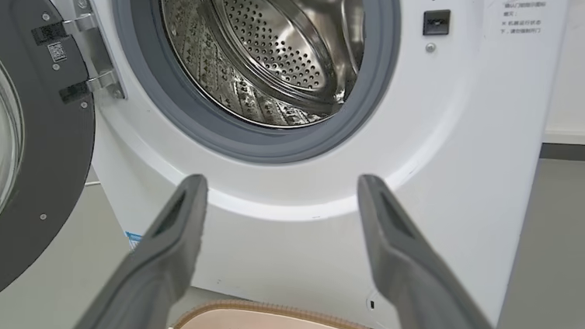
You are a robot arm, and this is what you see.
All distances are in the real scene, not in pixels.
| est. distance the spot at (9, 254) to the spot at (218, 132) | 12.3 in |
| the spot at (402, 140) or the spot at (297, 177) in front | the spot at (402, 140) |
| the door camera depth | 18.3 in |
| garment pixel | not visible |
